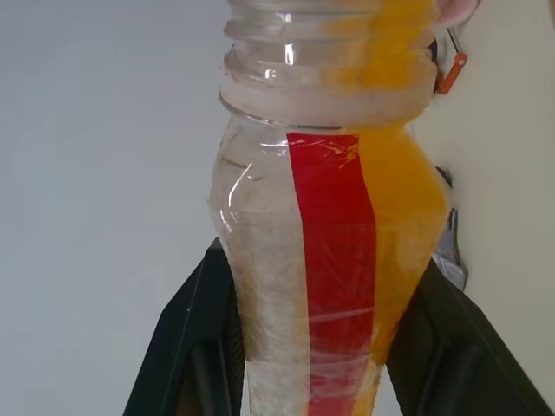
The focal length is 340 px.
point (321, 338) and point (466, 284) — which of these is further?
point (466, 284)

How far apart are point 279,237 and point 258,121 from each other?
22 millimetres

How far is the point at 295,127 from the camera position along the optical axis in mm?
61

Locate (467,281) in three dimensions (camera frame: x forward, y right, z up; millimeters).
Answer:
(440, 245, -94)

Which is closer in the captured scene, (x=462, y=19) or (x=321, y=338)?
(x=321, y=338)

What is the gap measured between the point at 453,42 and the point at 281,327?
0.56 metres

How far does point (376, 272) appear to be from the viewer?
0.198ft

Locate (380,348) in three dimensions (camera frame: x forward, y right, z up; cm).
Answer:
(7.0, 2.1, -2.9)

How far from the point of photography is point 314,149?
60mm

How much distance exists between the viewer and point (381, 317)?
0.07 metres

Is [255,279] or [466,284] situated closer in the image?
[255,279]

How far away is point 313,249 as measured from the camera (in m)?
0.06

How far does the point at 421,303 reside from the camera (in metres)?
0.06

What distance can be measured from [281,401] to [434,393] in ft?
0.11

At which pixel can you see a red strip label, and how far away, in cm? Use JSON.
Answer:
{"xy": [329, 259], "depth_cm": 5.9}

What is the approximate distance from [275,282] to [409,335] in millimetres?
29

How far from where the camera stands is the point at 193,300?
0.214 ft

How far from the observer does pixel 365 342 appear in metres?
0.07
